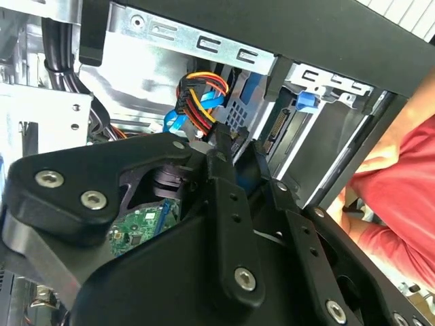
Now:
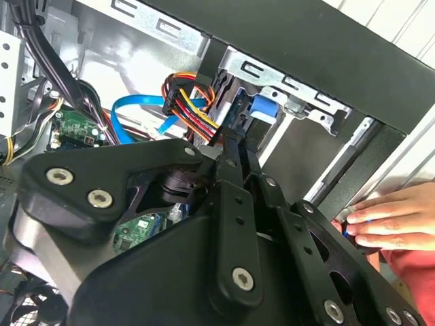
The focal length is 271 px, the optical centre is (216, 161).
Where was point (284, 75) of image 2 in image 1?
[332, 74]
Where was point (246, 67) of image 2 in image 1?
[306, 75]
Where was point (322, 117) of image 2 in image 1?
[348, 97]
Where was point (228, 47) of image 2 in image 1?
[294, 62]
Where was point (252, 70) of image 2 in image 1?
[310, 76]
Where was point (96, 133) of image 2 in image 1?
hidden
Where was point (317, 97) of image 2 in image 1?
[353, 85]
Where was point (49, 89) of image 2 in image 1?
hidden
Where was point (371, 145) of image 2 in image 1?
[386, 112]
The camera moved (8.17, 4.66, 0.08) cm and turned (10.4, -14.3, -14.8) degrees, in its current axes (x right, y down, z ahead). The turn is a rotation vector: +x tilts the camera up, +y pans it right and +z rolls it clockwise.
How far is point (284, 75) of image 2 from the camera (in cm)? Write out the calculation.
Same point in image 1: (332, 74)
Lens distortion: small
Without the rotation = (332, 74) rotated by (-10.4, 14.3, 14.8) degrees = (433, 161)
Parallax in x = 433 - 284 = 149 px
Pixels from centre = 433 - 216 = 217 px
Depth = (focal length * move right - pixels from centre * move ahead) / parallax = (271 * 8.17 - 217 * 0.08) / 149 = (2214.07 - 17.36) / 149 = 2196.71 / 149 = 14.7 cm
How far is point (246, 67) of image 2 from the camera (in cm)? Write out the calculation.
Same point in image 1: (306, 75)
Lens distortion: small
Without the rotation = (306, 75) rotated by (-10.4, 14.3, 14.8) degrees = (400, 156)
Parallax in x = 400 - 246 = 154 px
Pixels from centre = 400 - 216 = 184 px
Depth = (focal length * move right - pixels from centre * move ahead) / parallax = (271 * 8.17 - 184 * 0.08) / 154 = (2214.07 - 14.72) / 154 = 2199.35 / 154 = 14.3 cm
